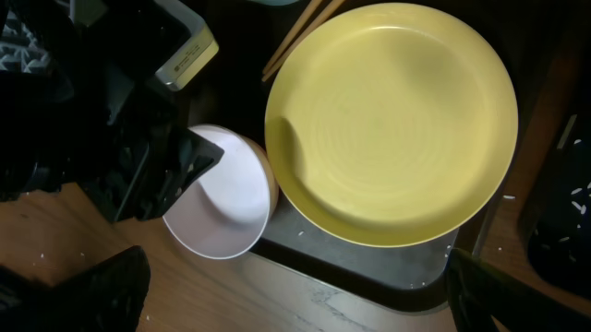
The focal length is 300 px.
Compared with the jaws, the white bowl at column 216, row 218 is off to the left.
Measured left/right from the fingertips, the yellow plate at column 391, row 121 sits 0.079 m right.
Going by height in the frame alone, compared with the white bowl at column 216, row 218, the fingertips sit lower.
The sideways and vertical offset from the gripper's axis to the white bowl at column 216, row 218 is 0.080 m left and 0.107 m down.
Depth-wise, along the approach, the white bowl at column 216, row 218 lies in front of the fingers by 0.185 m.
